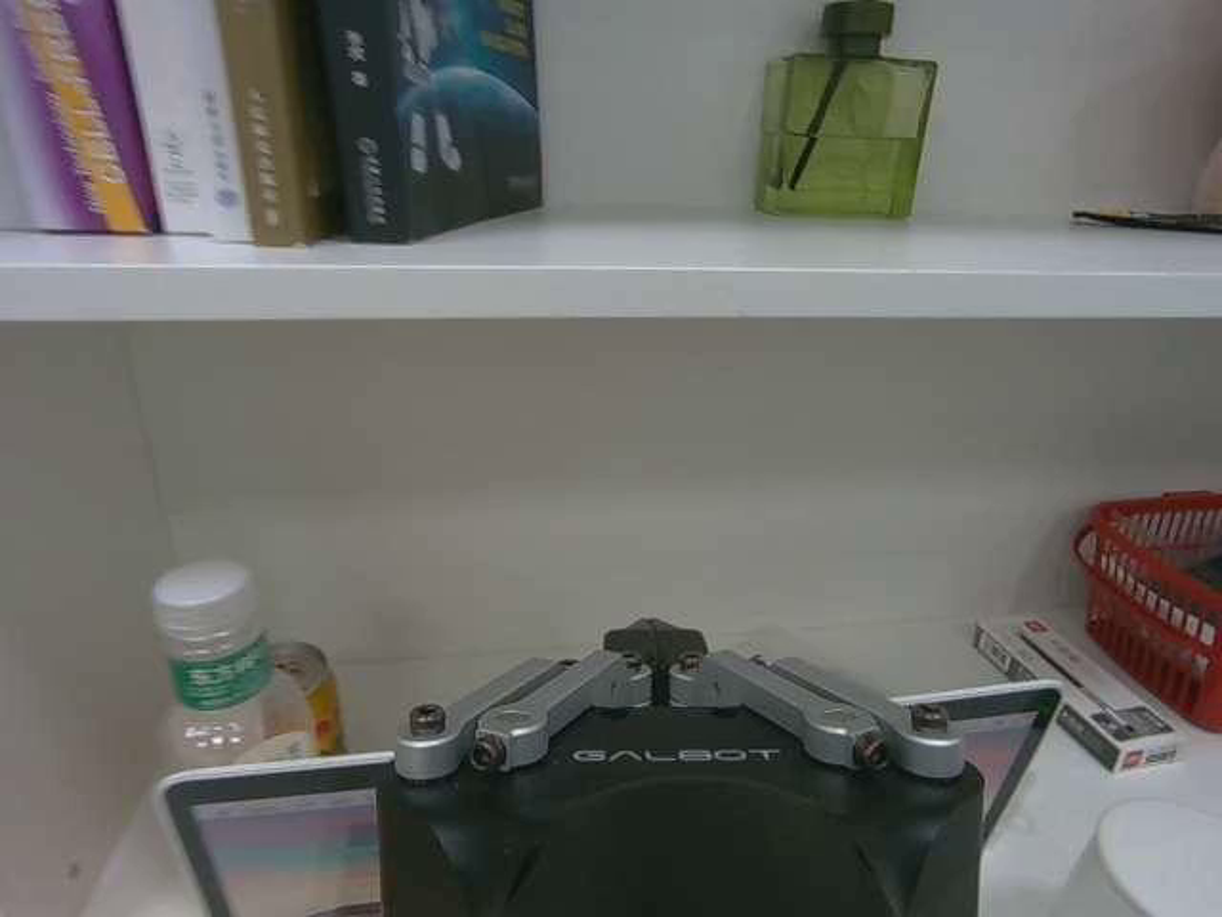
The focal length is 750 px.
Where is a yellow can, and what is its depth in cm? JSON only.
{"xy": [298, 660], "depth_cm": 45.3}
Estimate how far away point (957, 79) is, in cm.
48.3
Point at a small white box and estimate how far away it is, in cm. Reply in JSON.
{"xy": [1114, 725], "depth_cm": 52.0}
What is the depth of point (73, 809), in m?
0.391
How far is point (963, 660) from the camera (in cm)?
61.6
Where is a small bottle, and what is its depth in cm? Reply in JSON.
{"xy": [846, 109], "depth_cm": 43.8}
